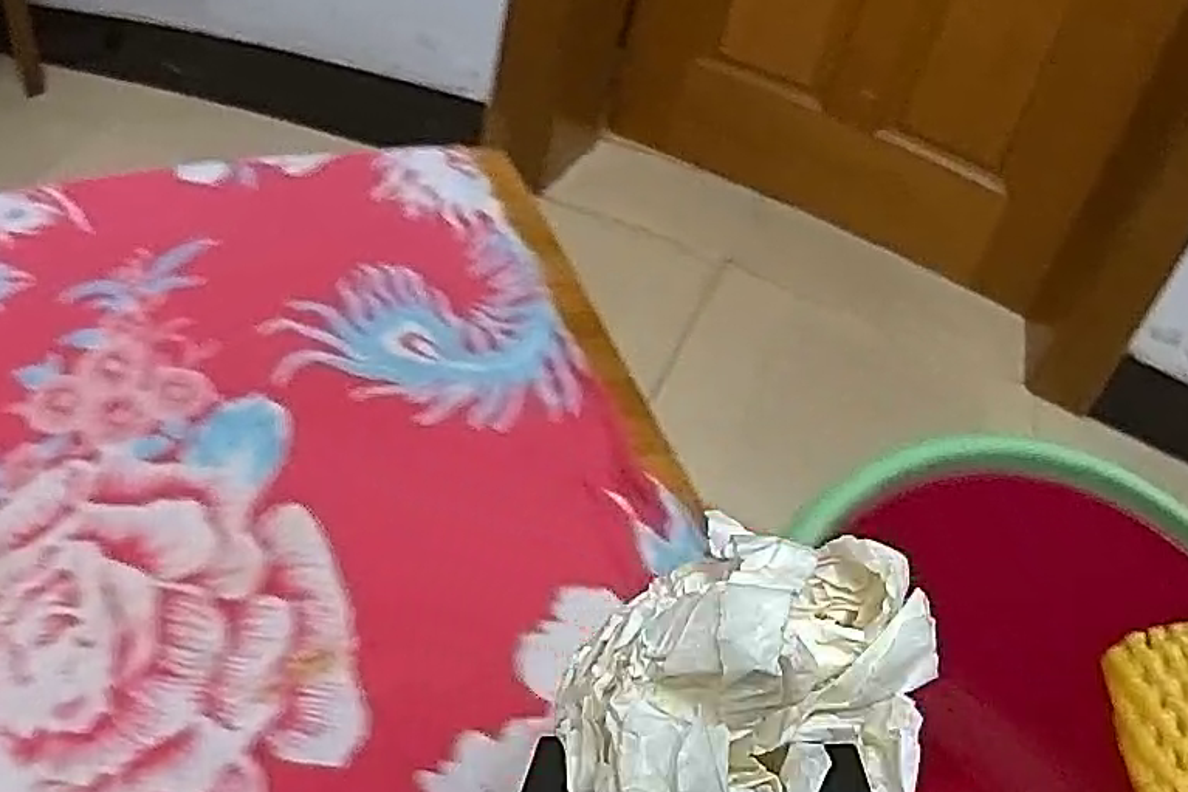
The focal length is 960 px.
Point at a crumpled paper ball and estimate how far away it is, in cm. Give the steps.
Position in the image: (748, 726)
Endpoints: (555, 714), (916, 780)
Apparent size = √((916 - 555)² + (780 - 714)²) = 367 px
Real size ≈ 4.6 cm
Depth = focal length · real size / apparent size = 960 · 4.6 / 367 = 12.0 cm
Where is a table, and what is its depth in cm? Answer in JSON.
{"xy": [141, 578], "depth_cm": 20.2}
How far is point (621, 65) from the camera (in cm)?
144.9
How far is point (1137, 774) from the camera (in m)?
0.209
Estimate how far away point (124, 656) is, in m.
0.188
